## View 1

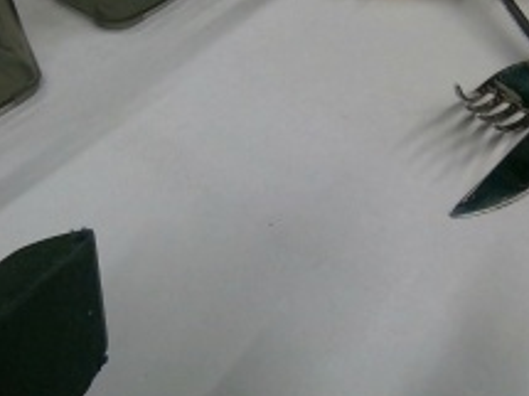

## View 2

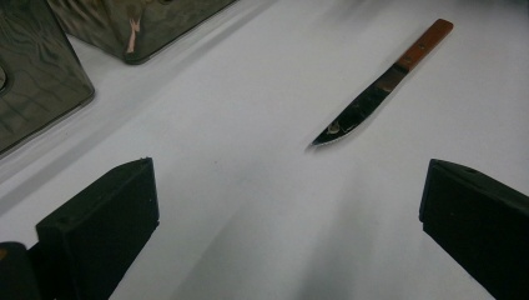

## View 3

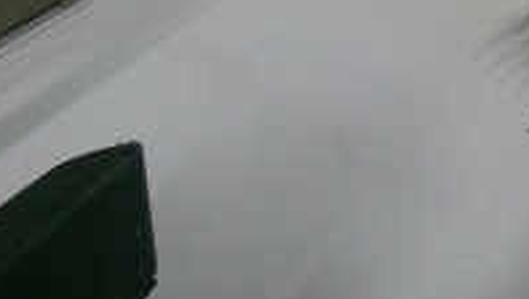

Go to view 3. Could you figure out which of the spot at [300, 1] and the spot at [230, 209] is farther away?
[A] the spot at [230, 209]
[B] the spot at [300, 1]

B

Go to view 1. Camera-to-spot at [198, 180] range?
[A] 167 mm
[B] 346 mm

A

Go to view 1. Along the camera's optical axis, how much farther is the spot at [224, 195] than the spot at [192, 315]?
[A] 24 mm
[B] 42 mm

A

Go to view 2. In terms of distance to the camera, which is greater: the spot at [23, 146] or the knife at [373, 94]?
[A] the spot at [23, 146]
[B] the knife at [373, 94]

B

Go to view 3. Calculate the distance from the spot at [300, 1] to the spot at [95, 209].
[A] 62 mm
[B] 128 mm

B

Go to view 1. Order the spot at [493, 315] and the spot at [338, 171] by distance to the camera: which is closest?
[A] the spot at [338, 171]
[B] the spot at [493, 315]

B

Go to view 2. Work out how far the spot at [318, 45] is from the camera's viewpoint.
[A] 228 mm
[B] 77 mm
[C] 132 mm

A

